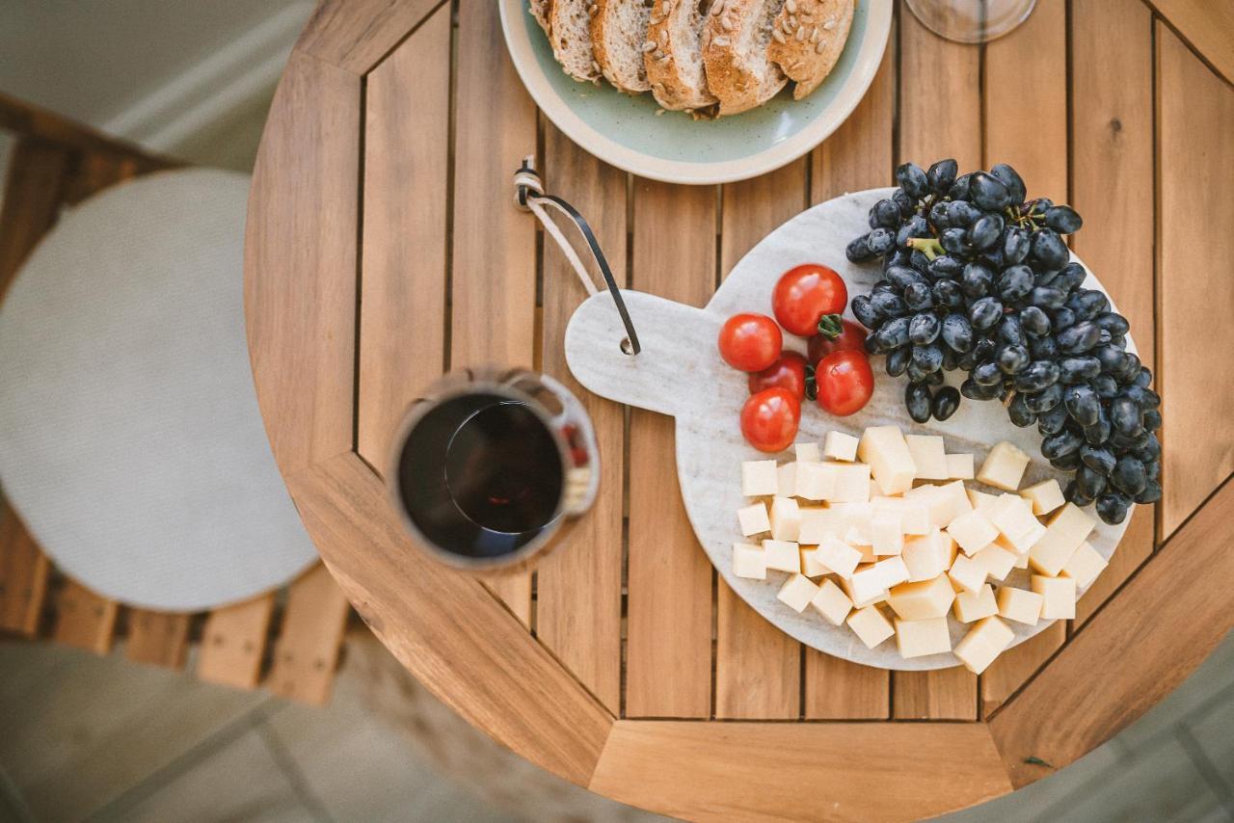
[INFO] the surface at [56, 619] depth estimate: 28 in
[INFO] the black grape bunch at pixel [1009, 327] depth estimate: 21 in
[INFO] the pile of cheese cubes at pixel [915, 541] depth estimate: 23 in
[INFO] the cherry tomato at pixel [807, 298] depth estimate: 23 in
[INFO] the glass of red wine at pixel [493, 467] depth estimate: 21 in
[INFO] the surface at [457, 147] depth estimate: 24 in
